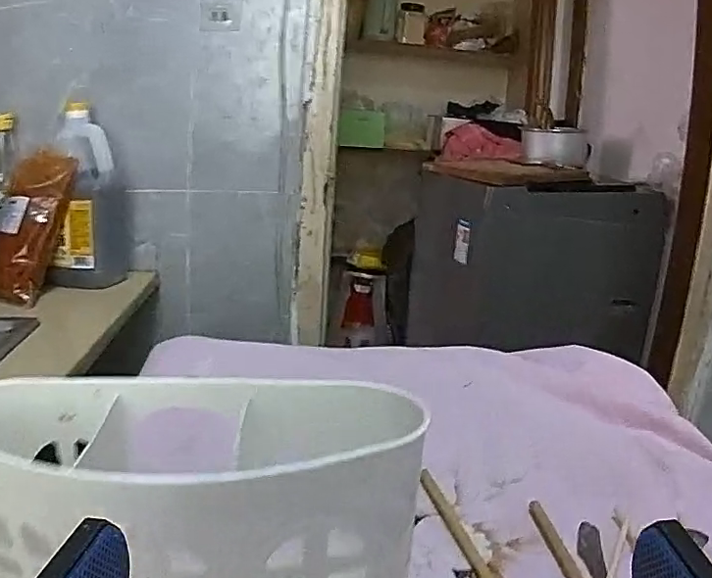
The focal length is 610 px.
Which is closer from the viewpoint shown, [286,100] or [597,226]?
[286,100]

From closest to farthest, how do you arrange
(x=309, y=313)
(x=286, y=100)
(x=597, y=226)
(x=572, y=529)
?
1. (x=572, y=529)
2. (x=286, y=100)
3. (x=309, y=313)
4. (x=597, y=226)

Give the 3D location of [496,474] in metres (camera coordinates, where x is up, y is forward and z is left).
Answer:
(-0.129, 0.399, -0.099)

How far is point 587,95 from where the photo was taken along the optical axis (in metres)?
1.818

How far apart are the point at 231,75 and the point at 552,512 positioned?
2.291 ft

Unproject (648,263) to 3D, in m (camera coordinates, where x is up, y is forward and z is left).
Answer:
(0.076, 1.349, -0.711)

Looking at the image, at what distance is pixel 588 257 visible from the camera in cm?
131.8

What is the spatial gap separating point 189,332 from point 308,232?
0.236 meters

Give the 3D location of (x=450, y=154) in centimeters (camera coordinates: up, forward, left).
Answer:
(43.7, 189.3, -30.1)

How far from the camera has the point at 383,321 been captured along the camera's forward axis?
6.400 feet

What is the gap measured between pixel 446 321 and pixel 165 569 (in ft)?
4.350

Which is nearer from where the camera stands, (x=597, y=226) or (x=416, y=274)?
(x=597, y=226)

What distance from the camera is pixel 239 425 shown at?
239 millimetres

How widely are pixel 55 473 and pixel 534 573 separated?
262mm

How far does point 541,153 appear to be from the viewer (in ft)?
5.125

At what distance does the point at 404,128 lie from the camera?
6.842 feet

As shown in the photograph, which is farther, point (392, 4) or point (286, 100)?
point (392, 4)

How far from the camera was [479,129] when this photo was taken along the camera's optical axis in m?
1.921

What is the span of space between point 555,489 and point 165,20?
0.766 meters

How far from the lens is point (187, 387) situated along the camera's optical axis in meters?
0.244

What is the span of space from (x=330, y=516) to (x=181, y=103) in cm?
74.3

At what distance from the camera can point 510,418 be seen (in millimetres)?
470

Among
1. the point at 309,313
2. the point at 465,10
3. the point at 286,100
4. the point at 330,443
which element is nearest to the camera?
the point at 330,443
